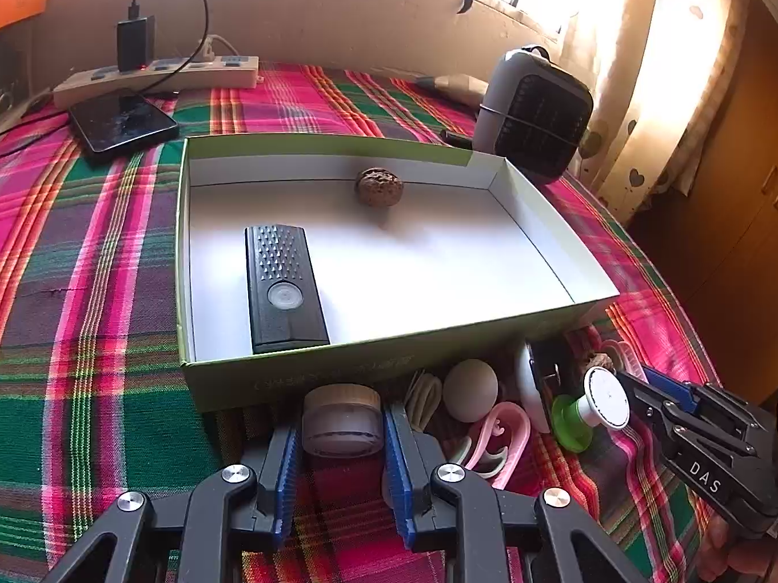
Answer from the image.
Q1. If the wrist camera were aimed at the black remote, which way should it pan to aim at the power strip, right or left? Answer in JSON.
A1. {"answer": "left"}

Q2. Moving the wooden lid and the black phone only sideways so that one eclipses the other as seen from the camera, which does the eclipsing, the wooden lid or the black phone? Answer in JSON.
A2. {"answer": "the wooden lid"}

Q3. If this photo were mirrored left-to-right, would the walnut then appear to the left of the black phone? Answer in JSON.
A3. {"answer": "yes"}

Q4. Reading the image from its right edge, does the black remote come later than the power strip? Answer in JSON.
A4. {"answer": "no"}

Q5. When adding a border on one side to centre the black phone, which side is left without a border, right or left? Answer in JSON.
A5. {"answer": "right"}

